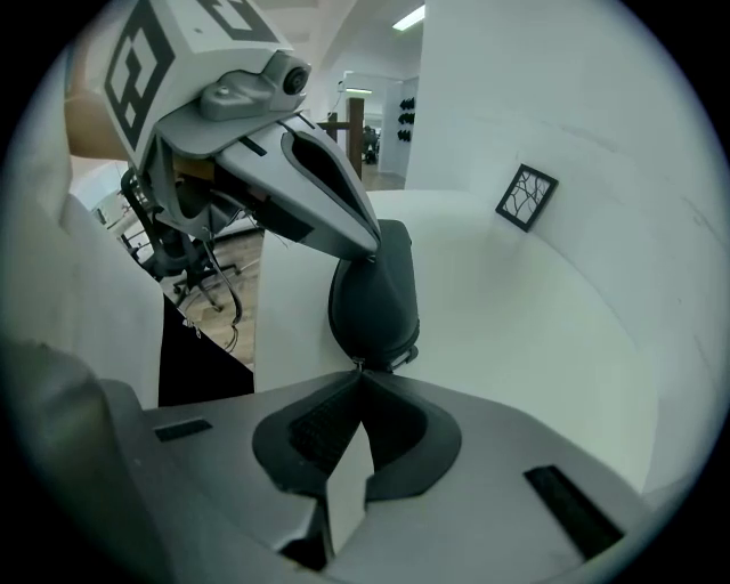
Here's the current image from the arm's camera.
Which is farther from the spot the photo was taken from, the surface at (403, 202) or the surface at (277, 177)?

surface at (403, 202)

need distance the surface at (485, 357) to the surface at (242, 265)
I need it in centimetres. Leave out the unit.

201.1

How far is the surface at (394, 262) away from the surface at (277, 177)? I need it in centimetres. Leave out the unit.

10.3

what is distance between the surface at (403, 202) and the surface at (457, 259)
I need it in centimetres. Leave out the unit.

21.0

Looking at this photo, what's the depth of the surface at (394, 262)? I need it in centimetres. Leave out the unit.

14.0

Does the surface at (457, 259) sit beyond the 14 centimetres mark from the camera?

yes

